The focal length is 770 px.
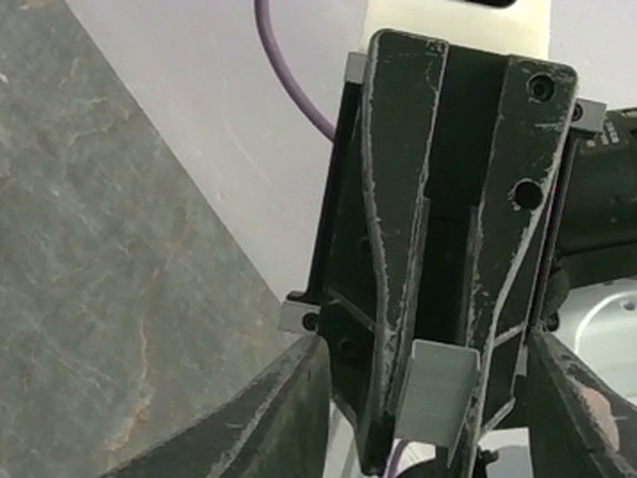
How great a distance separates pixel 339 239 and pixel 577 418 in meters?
0.136

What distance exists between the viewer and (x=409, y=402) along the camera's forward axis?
0.154m

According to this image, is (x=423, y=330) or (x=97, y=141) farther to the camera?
(x=97, y=141)

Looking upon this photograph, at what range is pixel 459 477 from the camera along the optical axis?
15.7 cm

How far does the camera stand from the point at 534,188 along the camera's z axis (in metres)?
0.201

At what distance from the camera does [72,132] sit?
1.842 ft

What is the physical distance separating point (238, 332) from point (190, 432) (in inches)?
20.13

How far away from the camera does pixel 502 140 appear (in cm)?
20.5

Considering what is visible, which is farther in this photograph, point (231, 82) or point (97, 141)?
point (231, 82)

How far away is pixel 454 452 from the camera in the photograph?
15.5cm

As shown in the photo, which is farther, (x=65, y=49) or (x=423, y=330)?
(x=65, y=49)

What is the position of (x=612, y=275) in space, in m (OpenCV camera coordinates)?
(0.129, 0.016, 0.323)

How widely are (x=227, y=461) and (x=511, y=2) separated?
0.188 m

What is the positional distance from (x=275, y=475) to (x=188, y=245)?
0.526 metres

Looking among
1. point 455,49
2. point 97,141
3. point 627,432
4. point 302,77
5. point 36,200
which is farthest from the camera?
point 302,77

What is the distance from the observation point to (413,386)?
6.04 inches

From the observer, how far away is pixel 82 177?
54.3 cm

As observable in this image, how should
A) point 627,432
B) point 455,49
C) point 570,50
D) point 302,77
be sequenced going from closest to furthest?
point 627,432, point 455,49, point 570,50, point 302,77

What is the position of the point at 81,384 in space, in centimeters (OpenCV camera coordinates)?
(-12.4, 7.8, 43.3)

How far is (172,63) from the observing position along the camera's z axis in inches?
27.24

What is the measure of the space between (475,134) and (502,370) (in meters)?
0.069

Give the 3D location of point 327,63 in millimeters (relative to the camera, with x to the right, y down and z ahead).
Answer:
(10, -149, 667)

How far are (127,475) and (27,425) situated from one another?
327 mm
